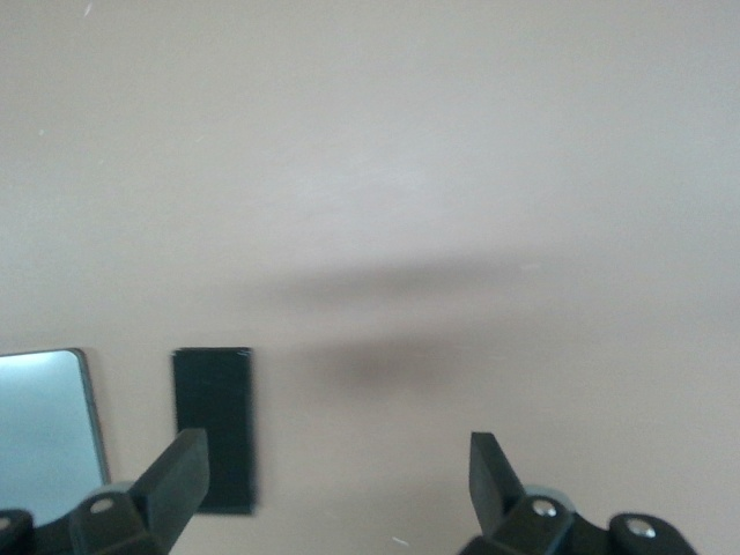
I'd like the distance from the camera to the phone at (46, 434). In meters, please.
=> 0.405 m.
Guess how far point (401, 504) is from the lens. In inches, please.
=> 16.1 in.
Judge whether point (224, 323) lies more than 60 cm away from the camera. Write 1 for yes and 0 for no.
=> 0
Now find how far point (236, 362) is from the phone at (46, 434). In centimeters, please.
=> 18.9 cm.
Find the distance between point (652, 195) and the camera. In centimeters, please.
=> 37.2 cm.
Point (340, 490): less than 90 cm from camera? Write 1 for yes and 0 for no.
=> 1
